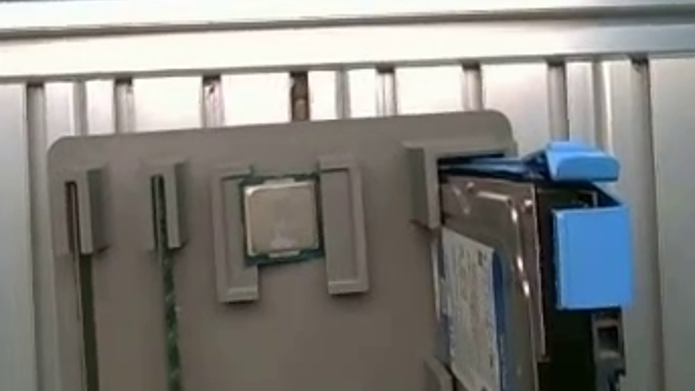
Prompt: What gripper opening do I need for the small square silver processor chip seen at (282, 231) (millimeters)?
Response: roughly 31 mm

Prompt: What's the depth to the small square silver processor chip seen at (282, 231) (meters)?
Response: roughly 0.347 m

